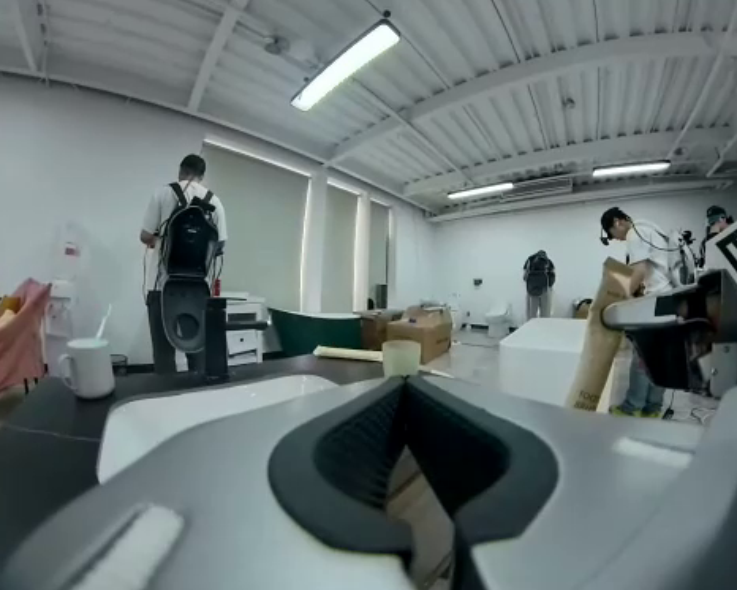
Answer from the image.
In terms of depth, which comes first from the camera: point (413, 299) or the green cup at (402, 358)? the green cup at (402, 358)
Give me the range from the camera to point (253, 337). 233.5 centimeters
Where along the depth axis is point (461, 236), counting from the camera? 464.6 centimeters
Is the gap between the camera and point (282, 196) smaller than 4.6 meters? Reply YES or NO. YES
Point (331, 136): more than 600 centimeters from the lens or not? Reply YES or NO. NO
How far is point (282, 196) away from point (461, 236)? 352.7 centimeters
